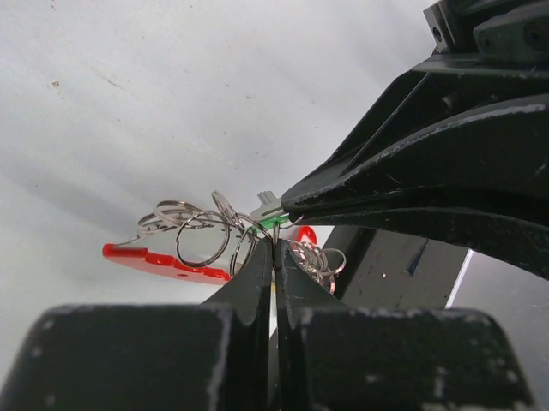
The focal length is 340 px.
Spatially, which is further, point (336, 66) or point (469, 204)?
point (336, 66)

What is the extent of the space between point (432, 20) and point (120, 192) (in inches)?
8.85

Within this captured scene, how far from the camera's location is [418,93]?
4.78 inches

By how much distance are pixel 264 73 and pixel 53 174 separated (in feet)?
0.63

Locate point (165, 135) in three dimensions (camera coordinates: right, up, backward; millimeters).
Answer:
(-90, 58, -267)

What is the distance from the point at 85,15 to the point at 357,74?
24.8 centimetres

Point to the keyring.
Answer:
(228,213)

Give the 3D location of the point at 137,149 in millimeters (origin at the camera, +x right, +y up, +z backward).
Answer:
(-108, 46, -258)

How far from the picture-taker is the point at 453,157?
0.09m

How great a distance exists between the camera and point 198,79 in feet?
0.92

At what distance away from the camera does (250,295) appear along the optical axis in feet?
0.28

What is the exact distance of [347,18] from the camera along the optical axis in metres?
0.35

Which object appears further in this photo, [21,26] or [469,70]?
[21,26]

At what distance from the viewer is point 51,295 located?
0.23 m

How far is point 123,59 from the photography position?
25.9 centimetres

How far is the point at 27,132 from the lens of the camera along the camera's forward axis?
0.23 m

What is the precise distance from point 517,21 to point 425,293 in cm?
32.9

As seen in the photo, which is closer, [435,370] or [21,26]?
[435,370]
